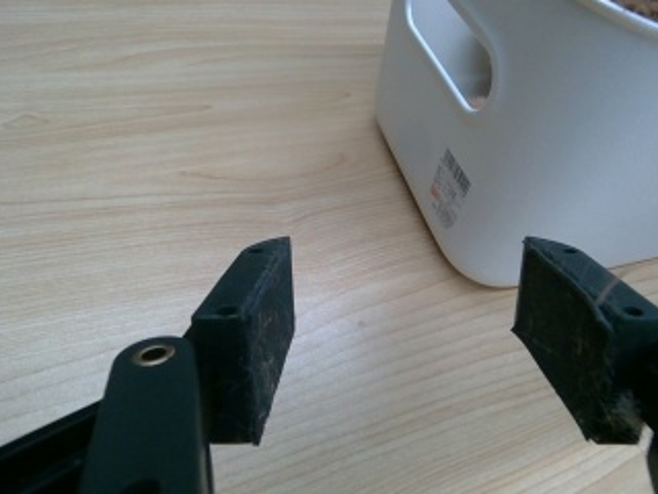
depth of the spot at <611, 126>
5.4 in
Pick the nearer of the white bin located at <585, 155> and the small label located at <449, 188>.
the white bin
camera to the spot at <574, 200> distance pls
6.6 in
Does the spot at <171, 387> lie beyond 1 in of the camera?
yep
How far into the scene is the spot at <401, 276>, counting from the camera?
9.3 in
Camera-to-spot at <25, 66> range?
11.6 in
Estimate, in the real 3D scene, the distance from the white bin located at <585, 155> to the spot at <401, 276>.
4.4 in
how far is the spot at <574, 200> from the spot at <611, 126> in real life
1.5 in
